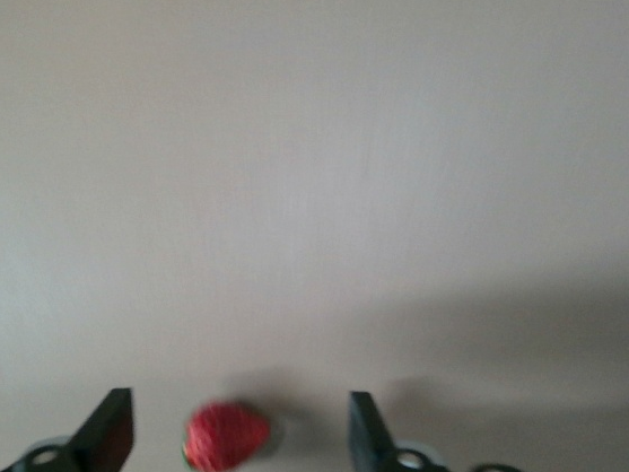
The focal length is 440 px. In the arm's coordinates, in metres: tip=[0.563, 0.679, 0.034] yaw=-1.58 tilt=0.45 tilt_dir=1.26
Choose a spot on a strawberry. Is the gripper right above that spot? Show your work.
Strawberry: at (226, 430)
Where the gripper would land: (286, 377)
Gap right in the picture ≈ -0.019 m
Gap up in the picture ≈ -0.019 m
Picture right, in the arm's axes = (cos(yaw), sin(yaw)) = (cos(-1.58), sin(-1.58)) = (-0.009, -1.000)
Picture up, in the arm's axes = (-sin(yaw), cos(yaw)) = (1.000, -0.009)
Move = gap right × picture right + gap up × picture up = -0.019 × (-0.009, -1.000) + (-0.019) × (1.000, -0.009) = (-0.019, 0.019) m
New position = tip + move = (0.563, 0.679) + (-0.019, 0.019) = (0.544, 0.698) m
Length of the move = √((-0.019)² + 0.019²) = 0.027 m
Lined up (within 0.02 m)? 0.027 ≥ 0.02, so no
